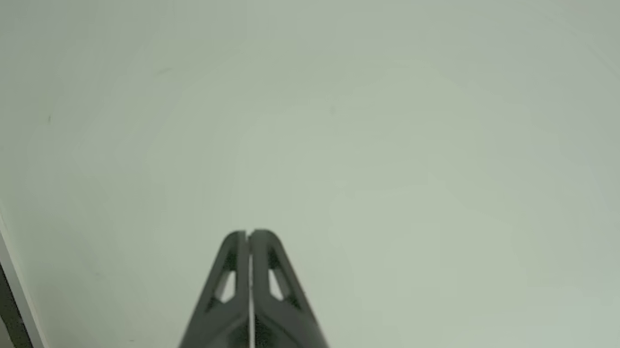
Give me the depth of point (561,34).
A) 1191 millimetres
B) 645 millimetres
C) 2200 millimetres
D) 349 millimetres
B) 645 millimetres
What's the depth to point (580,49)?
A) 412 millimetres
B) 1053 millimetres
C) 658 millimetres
C) 658 millimetres
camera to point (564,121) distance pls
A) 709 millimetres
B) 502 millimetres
A) 709 millimetres
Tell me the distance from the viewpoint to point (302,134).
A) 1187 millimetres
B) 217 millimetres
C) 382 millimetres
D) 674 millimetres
D) 674 millimetres
